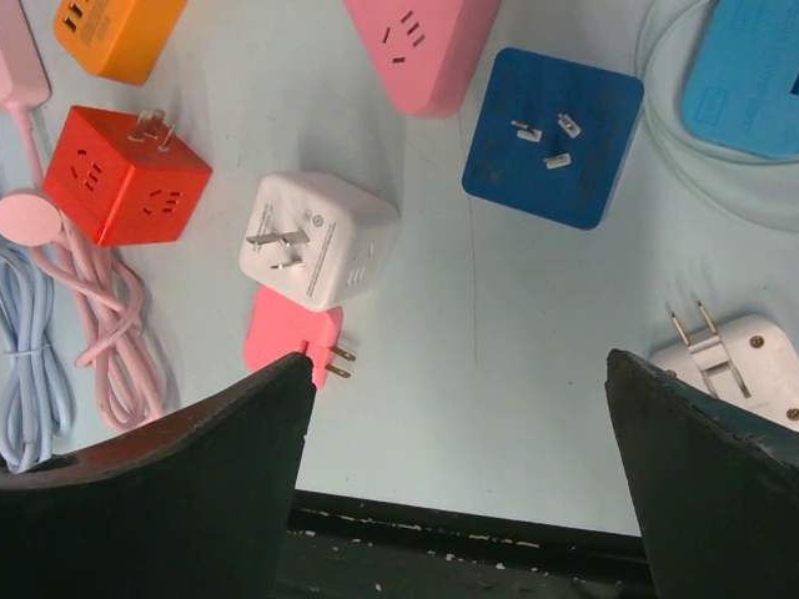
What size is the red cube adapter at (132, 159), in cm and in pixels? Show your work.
Physical span ≈ 8.8 cm
Edges: (92, 240), (157, 110)
Apparent span = sqrt((157 - 92)^2 + (240 - 110)^2) = 145 px
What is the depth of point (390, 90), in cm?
26.4
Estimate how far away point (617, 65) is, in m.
0.252
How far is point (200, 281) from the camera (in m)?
0.366
